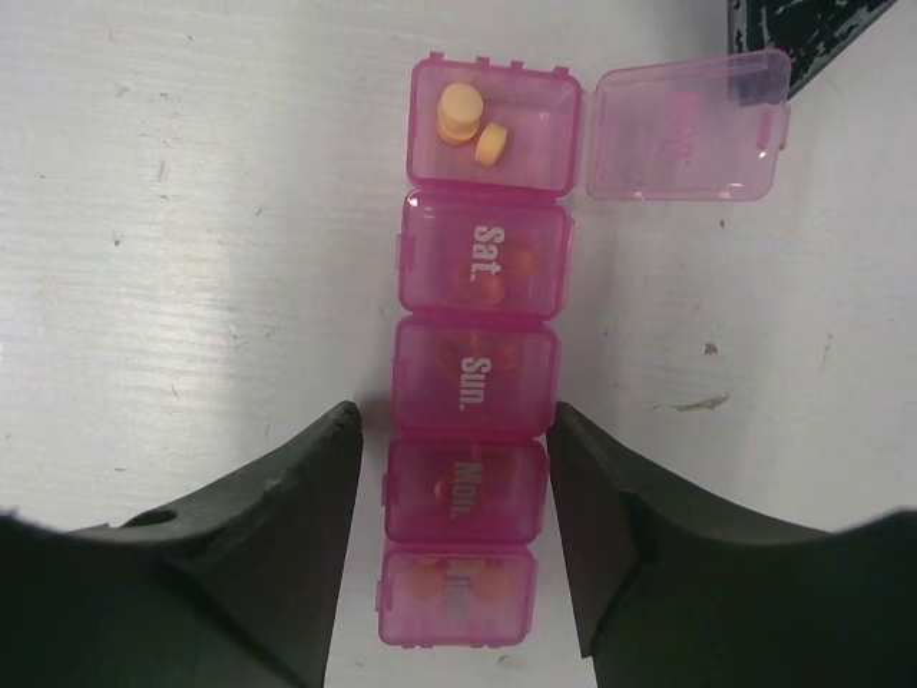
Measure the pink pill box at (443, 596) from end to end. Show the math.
Physical span ≈ 3.9 cm
Edge pixels: (377, 596), (533, 596)
Span in pixels = 533 - 377 = 156 px
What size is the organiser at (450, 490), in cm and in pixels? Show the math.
Physical span ≈ 3.9 cm
Edge pixels: (384, 489), (545, 493)
Span in pixels = √((545 - 384)² + (493 - 489)²) = 161 px
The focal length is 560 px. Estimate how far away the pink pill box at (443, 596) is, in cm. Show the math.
Depth = focal length · physical span / span in pixels = 560 · 3.9 / 156 = 14.0 cm
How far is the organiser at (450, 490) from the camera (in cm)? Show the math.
Depth = focal length · physical span / span in pixels = 560 · 3.9 / 161 = 13.6 cm
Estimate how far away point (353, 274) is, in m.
0.15
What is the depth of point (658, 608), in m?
0.07
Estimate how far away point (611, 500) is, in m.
0.09
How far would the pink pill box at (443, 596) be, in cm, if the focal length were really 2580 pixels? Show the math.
Depth = focal length · physical span / span in pixels = 2580 · 3.9 / 156 = 64.5 cm
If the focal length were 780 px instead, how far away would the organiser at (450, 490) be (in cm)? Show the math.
Depth = focal length · physical span / span in pixels = 780 · 3.9 / 161 = 18.9 cm
